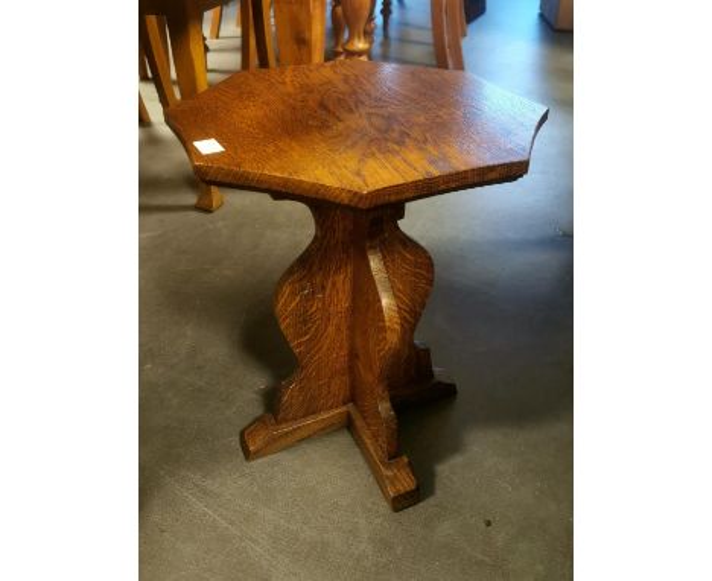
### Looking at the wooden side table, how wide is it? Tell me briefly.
I'd say 0.44 m.

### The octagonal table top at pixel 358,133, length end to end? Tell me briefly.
Maybe 0.47 m.

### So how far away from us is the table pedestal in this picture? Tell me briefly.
The camera is 1.50 m from the table pedestal.

